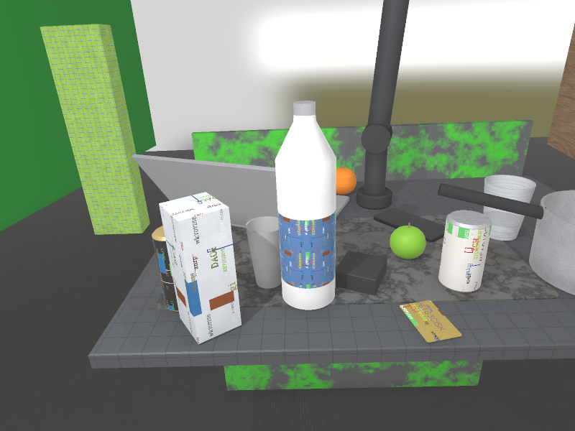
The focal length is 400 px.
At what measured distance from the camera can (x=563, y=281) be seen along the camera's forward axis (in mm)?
637

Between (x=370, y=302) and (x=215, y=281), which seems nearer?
(x=215, y=281)

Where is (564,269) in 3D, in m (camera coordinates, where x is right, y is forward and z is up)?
(0.442, 0.630, -0.086)

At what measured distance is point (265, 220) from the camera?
2.244 ft

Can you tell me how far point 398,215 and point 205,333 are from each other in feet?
1.76

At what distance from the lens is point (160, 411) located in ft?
4.99

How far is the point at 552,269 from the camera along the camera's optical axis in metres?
0.65

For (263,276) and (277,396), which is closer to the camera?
(263,276)

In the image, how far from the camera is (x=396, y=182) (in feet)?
3.77

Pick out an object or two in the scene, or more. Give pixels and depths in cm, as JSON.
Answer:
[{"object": "card", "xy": [430, 321], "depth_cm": 58.4}, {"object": "phone", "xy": [404, 218], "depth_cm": 90.0}, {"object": "cup", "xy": [503, 219], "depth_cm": 77.9}, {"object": "bottle", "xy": [306, 212], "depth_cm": 55.4}]

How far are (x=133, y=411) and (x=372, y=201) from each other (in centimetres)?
126.0

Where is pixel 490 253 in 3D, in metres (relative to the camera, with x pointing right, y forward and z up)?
(0.389, 0.758, -0.072)

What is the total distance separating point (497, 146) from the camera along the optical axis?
1.18 m

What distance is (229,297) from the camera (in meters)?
0.56

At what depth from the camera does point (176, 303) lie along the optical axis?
619 mm

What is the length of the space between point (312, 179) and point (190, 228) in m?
0.17

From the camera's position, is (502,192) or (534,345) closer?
(534,345)

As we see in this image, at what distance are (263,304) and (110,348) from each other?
231mm
